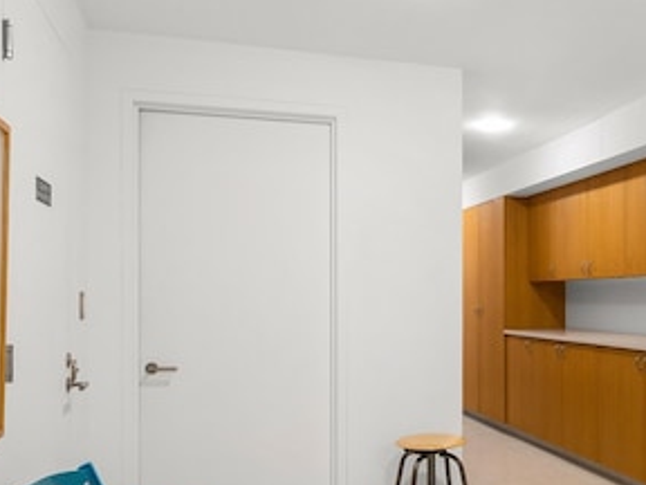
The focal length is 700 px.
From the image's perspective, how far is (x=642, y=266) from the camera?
14.7 feet

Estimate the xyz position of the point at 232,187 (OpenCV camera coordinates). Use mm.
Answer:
(-432, -270, 3807)

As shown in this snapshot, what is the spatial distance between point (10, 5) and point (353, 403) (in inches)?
90.7

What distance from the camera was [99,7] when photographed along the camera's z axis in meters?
3.52

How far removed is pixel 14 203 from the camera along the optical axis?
2359 millimetres

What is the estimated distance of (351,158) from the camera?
151 inches

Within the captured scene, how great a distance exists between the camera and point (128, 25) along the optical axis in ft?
12.1

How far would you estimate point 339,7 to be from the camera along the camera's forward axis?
331 centimetres

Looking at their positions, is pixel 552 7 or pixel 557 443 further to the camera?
pixel 557 443

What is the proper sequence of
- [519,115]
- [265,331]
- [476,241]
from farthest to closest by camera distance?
1. [476,241]
2. [519,115]
3. [265,331]

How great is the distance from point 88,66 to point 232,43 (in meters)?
0.67

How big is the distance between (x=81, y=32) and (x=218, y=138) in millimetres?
733

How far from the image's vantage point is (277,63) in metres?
3.86

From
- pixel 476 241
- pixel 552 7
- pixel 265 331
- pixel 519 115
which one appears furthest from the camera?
pixel 476 241

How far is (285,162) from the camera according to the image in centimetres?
385

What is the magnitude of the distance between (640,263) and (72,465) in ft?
11.7

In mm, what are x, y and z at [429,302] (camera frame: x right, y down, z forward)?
(601, 331, 3845)

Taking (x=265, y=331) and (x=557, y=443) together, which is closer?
(x=265, y=331)

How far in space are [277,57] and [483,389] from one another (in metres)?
4.07

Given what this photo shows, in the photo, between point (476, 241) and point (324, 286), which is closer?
point (324, 286)

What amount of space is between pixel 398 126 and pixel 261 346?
4.58ft

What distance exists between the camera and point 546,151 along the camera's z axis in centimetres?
562

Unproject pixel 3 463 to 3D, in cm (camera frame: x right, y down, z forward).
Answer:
(-88, 64, 216)
